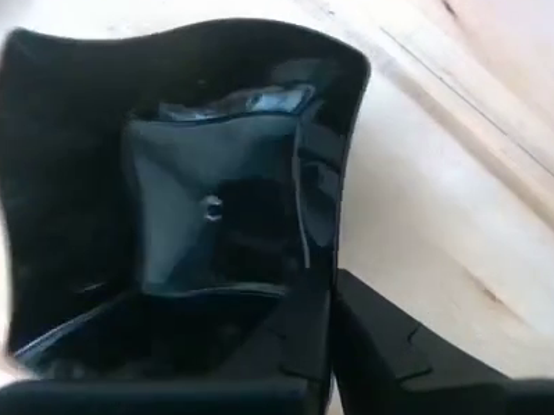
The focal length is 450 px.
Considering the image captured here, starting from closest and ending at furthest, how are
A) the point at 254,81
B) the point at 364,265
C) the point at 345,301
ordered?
the point at 345,301
the point at 254,81
the point at 364,265

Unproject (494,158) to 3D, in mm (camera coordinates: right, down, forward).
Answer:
(61, -14, 126)

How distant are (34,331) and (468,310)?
119 mm

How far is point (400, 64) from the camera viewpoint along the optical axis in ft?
0.414

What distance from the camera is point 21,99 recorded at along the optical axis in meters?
0.111

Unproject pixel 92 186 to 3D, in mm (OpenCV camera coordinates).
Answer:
(-47, -5, 117)

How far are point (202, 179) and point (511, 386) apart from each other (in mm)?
91

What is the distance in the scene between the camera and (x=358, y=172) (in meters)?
0.132

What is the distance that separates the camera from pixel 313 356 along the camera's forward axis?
0.215 feet

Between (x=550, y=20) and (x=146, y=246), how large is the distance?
0.402 feet

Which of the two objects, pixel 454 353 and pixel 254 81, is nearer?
pixel 454 353

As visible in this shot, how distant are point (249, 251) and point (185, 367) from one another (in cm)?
3.4

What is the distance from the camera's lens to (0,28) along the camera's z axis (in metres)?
0.142

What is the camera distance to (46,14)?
0.139 meters

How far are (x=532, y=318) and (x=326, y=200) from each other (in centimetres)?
7.2

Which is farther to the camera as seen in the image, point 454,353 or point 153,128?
point 153,128

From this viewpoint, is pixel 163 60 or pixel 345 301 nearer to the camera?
pixel 345 301

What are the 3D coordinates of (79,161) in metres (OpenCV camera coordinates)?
(-0.049, -0.011, 0.115)

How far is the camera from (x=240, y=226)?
0.117 m

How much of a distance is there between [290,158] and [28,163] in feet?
0.210

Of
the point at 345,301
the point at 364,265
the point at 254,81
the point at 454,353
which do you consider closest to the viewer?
the point at 454,353

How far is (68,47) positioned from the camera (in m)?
0.112

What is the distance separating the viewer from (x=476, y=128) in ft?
0.412
